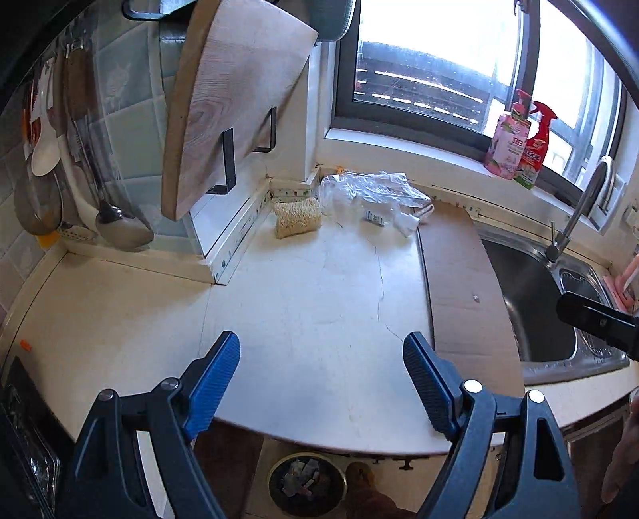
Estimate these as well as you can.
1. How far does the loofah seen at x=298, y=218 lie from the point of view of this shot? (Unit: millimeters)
420 mm
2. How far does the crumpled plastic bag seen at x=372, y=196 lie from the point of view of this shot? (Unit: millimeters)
443 mm
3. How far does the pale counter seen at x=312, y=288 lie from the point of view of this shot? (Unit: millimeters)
360 mm
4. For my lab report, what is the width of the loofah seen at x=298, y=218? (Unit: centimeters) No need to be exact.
8 cm
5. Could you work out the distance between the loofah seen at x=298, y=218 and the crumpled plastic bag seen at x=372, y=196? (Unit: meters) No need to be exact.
0.15 m
